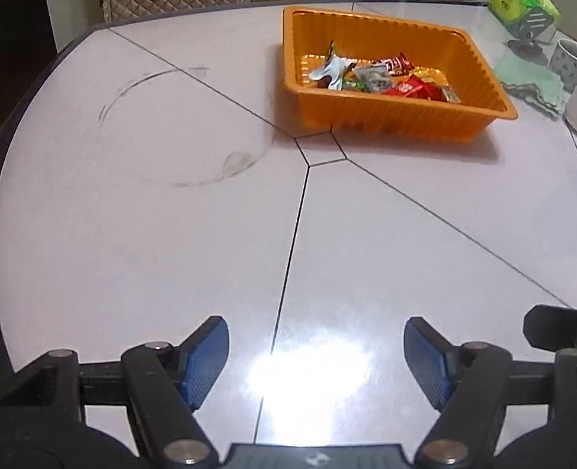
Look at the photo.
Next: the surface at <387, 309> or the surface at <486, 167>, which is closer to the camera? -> The surface at <387, 309>.
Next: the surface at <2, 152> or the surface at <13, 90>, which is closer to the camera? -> The surface at <2, 152>.
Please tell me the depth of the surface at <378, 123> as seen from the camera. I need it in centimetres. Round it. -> 50 centimetres.
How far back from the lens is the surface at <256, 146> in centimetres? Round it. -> 48 centimetres.
